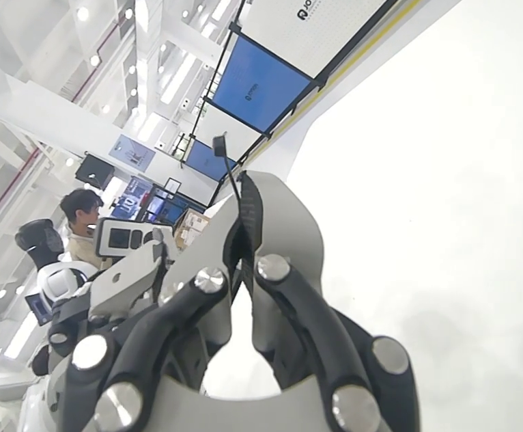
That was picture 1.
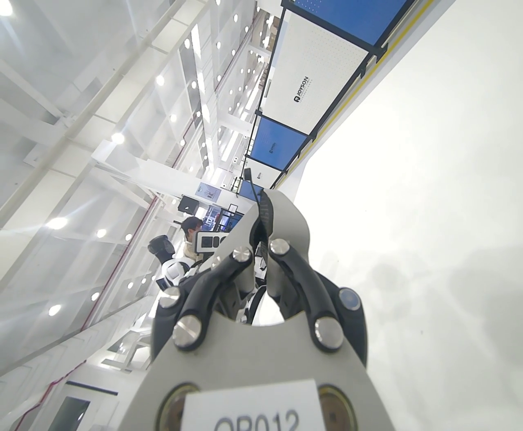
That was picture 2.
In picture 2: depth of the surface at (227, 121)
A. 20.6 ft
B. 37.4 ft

A

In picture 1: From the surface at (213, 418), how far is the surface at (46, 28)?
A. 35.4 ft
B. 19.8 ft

B

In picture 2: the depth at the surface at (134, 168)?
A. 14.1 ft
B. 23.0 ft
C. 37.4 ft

A

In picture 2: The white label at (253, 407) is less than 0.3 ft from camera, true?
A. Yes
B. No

A

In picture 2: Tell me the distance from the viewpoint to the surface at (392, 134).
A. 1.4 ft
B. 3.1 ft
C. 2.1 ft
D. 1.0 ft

D

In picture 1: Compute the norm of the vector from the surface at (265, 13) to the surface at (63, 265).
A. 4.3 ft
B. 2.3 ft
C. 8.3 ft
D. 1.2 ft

C

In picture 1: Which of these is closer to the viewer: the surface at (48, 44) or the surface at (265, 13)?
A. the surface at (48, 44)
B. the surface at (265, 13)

B

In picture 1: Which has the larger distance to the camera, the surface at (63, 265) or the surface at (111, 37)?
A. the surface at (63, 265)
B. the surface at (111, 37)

B

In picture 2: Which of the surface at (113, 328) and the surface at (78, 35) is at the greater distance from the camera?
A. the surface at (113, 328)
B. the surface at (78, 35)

A

